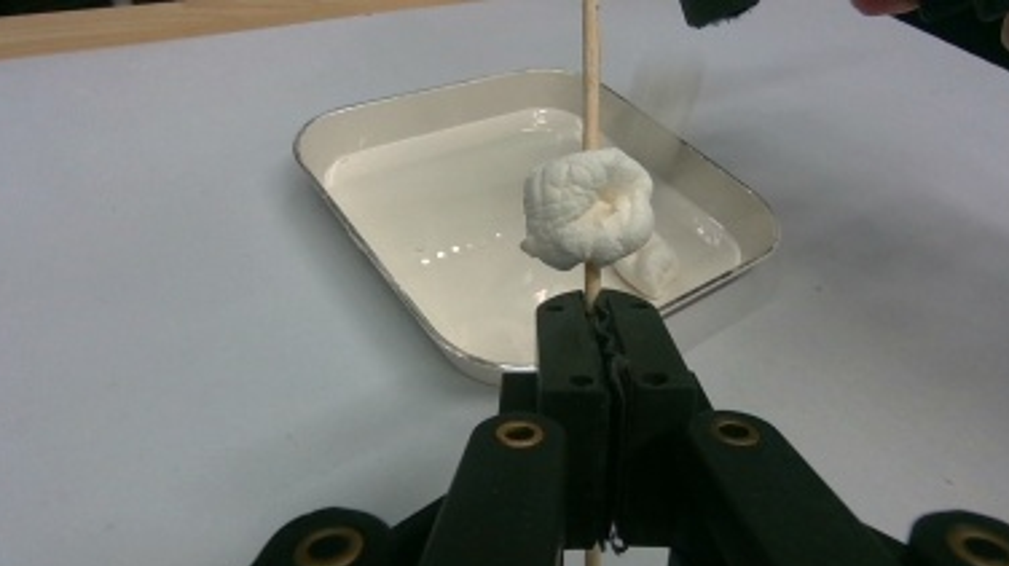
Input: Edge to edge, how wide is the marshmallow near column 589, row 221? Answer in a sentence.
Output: To grasp the marshmallow near column 589, row 221, the gripper must open about 2.4 cm.
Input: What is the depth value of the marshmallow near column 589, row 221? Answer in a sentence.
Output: From the viewpoint of this photo, the marshmallow near column 589, row 221 is 11.2 cm away.
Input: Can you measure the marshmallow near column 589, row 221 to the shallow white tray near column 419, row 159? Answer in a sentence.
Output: The vector from the marshmallow near column 589, row 221 to the shallow white tray near column 419, row 159 has a length of 15.7 cm.
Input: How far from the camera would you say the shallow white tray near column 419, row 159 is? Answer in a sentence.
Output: From the lens, the shallow white tray near column 419, row 159 is about 24.8 cm away.
